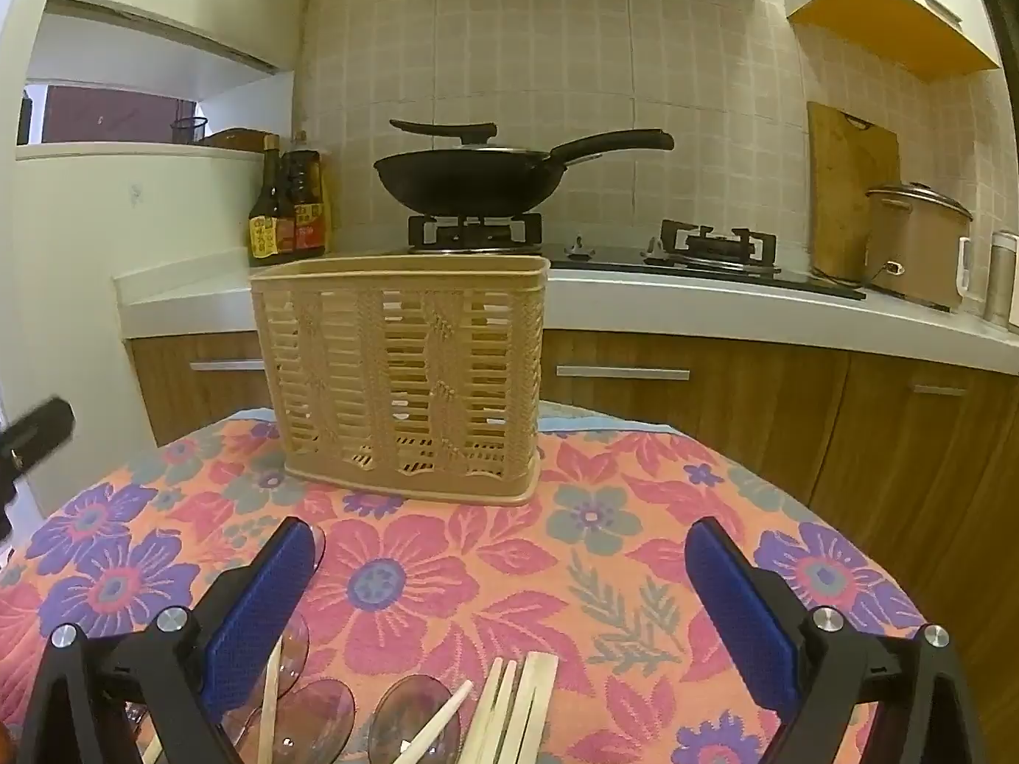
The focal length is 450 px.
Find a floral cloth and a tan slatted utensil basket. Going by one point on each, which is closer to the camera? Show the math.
Floral cloth: at (656, 731), depth ≈ 14.1 cm
Tan slatted utensil basket: at (402, 368), depth ≈ 25.6 cm
Depths: 14.1 < 25.6
Answer: floral cloth
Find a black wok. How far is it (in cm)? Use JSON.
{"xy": [480, 178], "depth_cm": 59.1}
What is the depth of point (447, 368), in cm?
25.3
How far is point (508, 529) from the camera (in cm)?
26.4
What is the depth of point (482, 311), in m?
0.24
